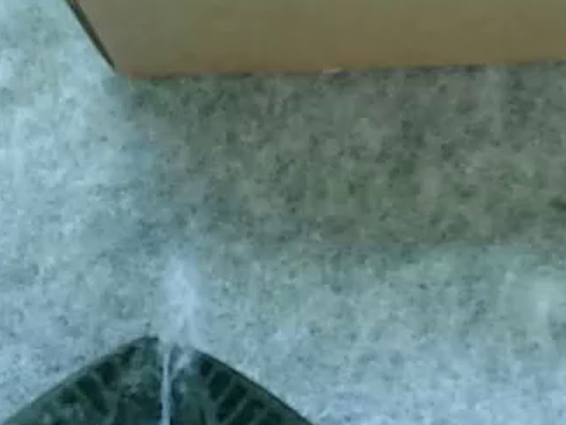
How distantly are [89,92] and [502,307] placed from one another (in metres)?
0.083

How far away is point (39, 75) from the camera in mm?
143

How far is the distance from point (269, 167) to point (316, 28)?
3.1cm

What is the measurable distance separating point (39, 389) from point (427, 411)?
0.220ft

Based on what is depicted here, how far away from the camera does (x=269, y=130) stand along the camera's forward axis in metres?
0.142

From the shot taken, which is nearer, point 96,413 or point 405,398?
point 96,413

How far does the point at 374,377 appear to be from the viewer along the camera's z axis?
13.5 cm

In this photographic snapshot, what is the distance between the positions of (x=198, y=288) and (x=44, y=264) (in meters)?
0.028

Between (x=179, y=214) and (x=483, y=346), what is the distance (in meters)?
0.057

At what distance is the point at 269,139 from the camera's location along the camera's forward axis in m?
0.142

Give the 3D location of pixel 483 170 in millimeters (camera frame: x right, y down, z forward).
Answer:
(35, -7, 142)

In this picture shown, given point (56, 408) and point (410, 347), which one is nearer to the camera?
point (56, 408)

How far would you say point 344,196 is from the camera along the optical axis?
140 millimetres

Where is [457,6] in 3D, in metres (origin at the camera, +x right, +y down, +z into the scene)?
(0.024, -0.029, 0.112)

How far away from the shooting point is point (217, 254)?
138mm

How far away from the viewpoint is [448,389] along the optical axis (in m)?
0.135

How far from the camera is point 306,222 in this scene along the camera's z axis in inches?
5.49

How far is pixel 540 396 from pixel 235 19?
80 mm

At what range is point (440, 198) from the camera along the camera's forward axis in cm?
14.1

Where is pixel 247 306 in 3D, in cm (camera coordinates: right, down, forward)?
(-0.6, 1.6, 13.7)

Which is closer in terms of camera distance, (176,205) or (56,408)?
(56,408)
